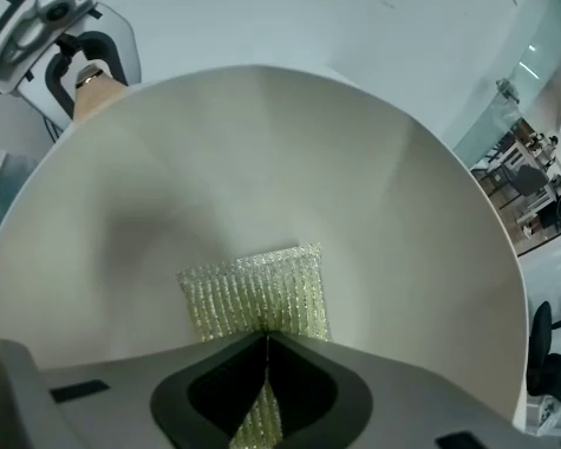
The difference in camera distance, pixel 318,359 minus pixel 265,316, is -1.9 inches.
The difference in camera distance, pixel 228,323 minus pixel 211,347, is 1.4 inches.
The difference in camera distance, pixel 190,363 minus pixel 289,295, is -2.4 inches.
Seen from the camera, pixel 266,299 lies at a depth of 4.4 inches.
